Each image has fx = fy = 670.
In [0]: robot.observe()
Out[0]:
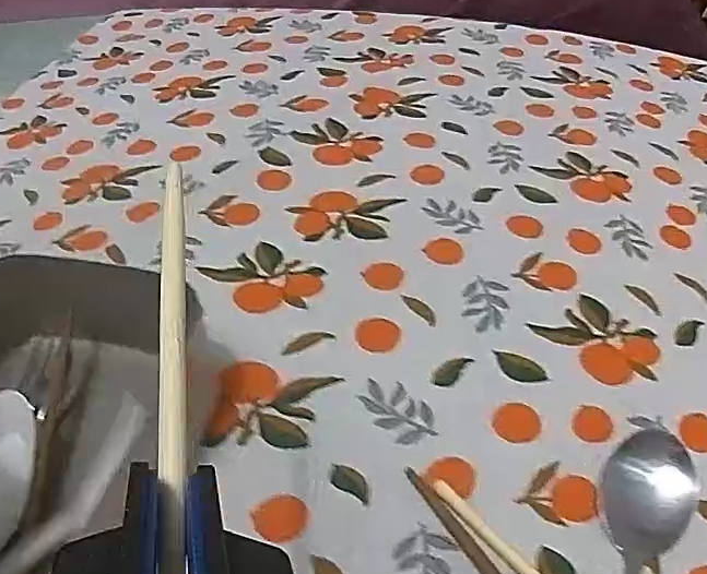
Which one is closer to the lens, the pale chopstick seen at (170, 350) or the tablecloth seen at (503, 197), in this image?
the pale chopstick
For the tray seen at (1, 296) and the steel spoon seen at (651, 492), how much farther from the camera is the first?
53 millimetres
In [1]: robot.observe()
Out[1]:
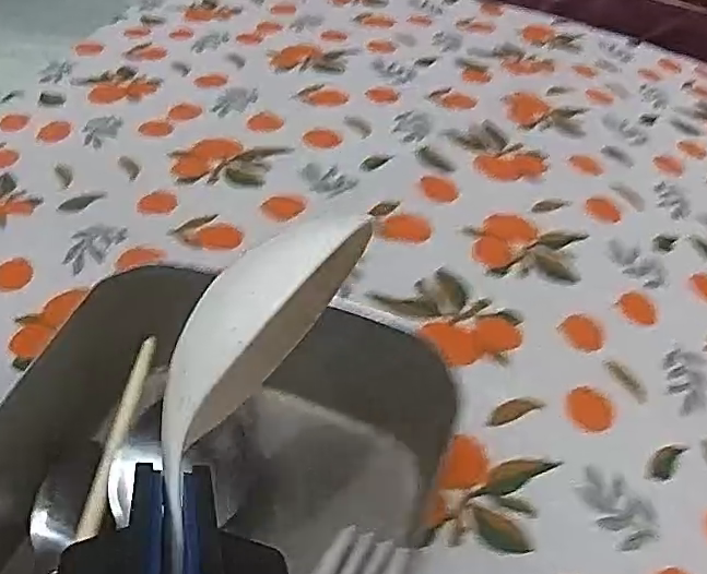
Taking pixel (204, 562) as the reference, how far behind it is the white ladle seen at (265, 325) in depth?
27 millimetres
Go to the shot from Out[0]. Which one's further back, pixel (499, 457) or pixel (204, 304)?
pixel (204, 304)
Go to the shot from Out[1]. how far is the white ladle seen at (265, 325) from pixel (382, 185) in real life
241 millimetres
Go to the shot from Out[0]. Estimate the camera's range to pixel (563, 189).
399 millimetres
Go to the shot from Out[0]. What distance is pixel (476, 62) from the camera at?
535 millimetres
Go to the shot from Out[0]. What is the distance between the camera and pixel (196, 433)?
268 millimetres
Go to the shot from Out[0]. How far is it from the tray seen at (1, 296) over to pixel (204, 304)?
101 millimetres
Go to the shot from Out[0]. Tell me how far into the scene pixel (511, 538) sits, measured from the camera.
237 millimetres
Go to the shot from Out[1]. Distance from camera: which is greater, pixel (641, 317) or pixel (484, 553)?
pixel (641, 317)
